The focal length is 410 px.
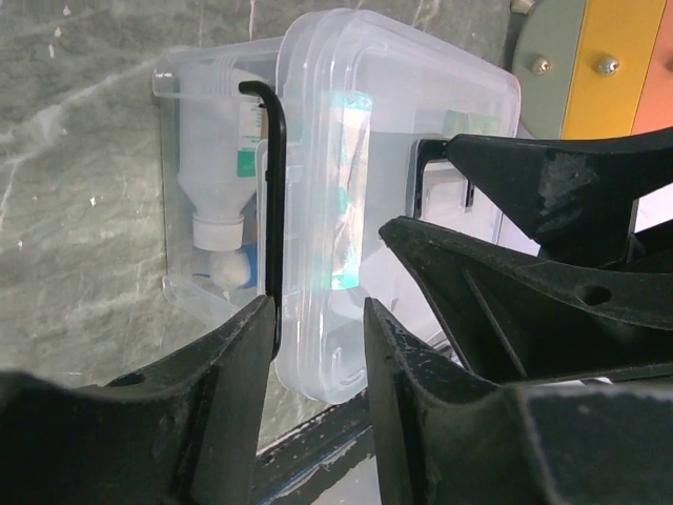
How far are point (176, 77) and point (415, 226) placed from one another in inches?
6.44

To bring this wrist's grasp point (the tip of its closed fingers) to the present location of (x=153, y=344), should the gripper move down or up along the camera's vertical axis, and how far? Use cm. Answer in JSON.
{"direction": "down", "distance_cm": 3.8}

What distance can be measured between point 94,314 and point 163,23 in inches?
6.43

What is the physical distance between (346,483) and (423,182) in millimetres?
456

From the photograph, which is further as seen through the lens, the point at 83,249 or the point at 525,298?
the point at 83,249

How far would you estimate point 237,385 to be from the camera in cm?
9.3

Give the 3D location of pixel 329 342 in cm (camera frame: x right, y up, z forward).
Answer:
(-0.3, -3.9, 18.4)

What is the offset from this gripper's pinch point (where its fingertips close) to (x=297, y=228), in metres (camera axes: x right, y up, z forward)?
(-0.016, 0.029, 0.005)

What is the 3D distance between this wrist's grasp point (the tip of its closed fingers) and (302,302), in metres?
0.021

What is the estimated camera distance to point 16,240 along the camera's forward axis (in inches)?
7.57

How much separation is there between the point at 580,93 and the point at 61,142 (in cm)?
58.3

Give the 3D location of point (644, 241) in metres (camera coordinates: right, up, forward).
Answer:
(0.137, 0.006, 0.181)

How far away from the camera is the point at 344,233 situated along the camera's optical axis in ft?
0.578

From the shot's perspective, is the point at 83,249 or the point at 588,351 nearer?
the point at 588,351

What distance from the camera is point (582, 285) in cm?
12.9

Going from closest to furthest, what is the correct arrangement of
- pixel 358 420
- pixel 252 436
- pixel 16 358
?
pixel 252 436 → pixel 16 358 → pixel 358 420

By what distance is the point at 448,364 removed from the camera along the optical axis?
86 mm

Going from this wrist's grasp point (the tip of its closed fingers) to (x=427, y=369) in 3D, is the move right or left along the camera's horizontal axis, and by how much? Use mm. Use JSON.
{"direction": "right", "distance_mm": 17}

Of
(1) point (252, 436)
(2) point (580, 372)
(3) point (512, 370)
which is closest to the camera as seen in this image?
(1) point (252, 436)

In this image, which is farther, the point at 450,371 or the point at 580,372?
the point at 580,372

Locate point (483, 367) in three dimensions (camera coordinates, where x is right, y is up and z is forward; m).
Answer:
(0.063, -0.048, 0.174)

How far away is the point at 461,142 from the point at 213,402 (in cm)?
17.9

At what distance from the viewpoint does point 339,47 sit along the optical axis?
14.1 centimetres

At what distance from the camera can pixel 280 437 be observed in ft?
1.293

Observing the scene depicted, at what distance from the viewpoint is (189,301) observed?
0.905 feet

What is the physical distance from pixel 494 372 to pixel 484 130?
153 mm

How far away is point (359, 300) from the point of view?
7.68 inches
